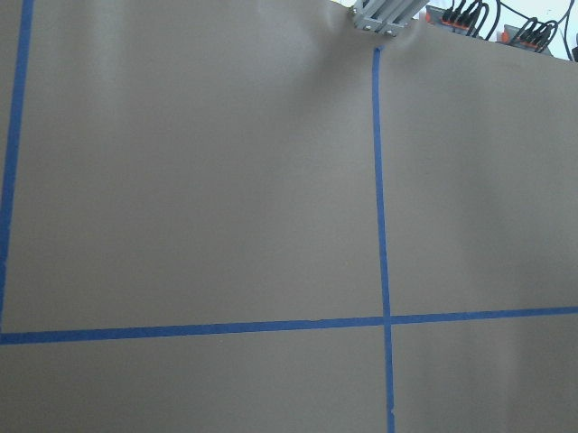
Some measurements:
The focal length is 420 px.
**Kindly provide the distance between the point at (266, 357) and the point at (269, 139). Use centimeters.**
approx. 24.3 cm

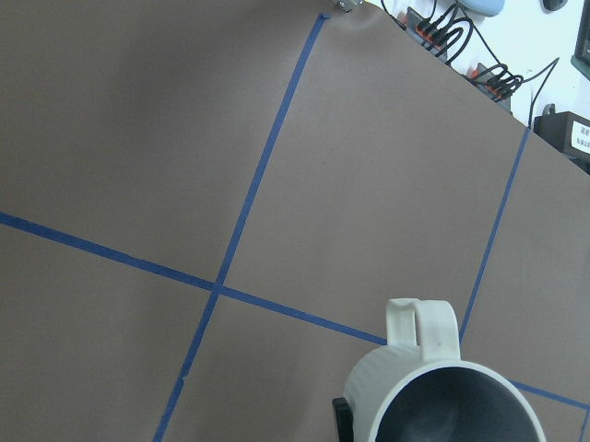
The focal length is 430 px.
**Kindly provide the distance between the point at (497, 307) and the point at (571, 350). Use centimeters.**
approx. 22.8 cm

